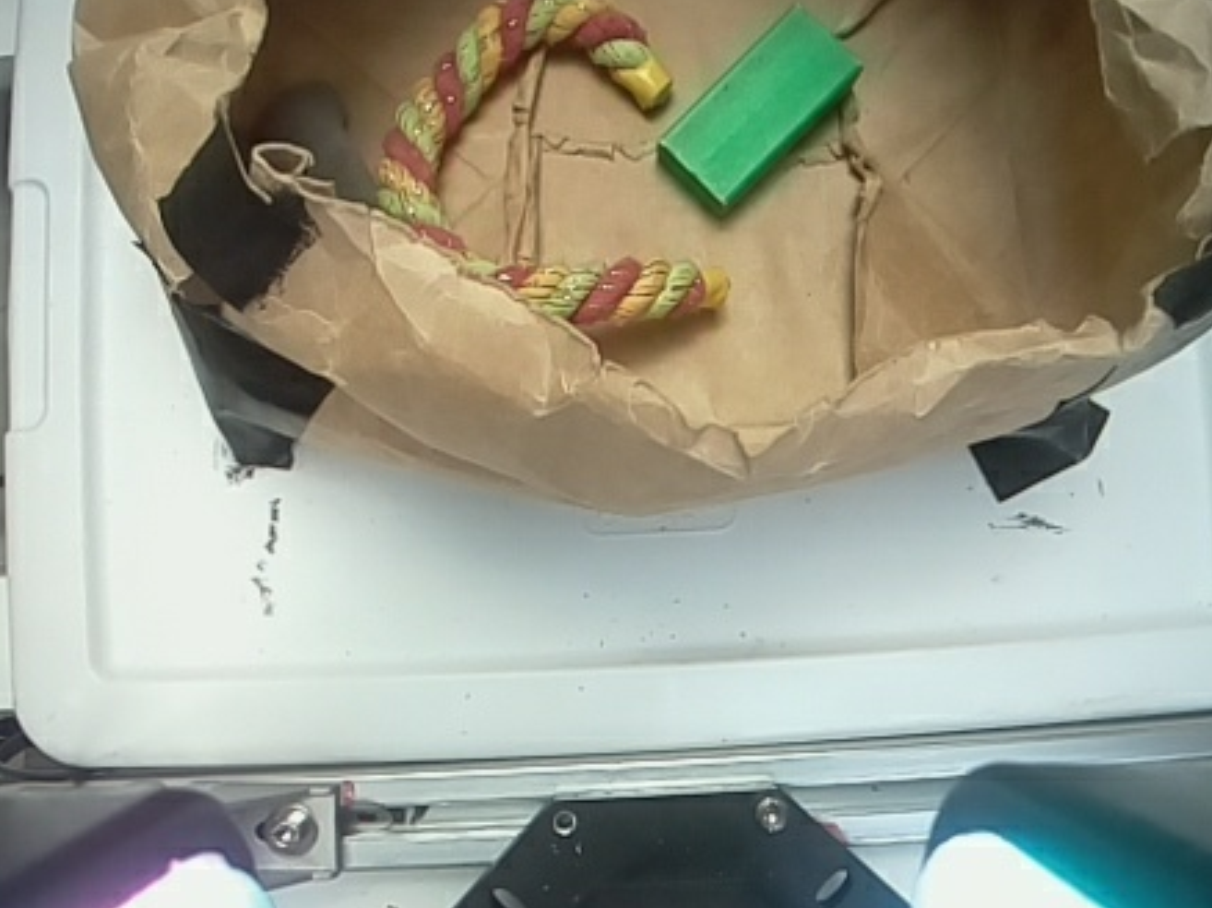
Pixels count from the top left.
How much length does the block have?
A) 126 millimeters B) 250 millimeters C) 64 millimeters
C
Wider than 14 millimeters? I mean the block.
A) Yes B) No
A
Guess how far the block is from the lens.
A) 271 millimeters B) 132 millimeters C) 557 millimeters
A
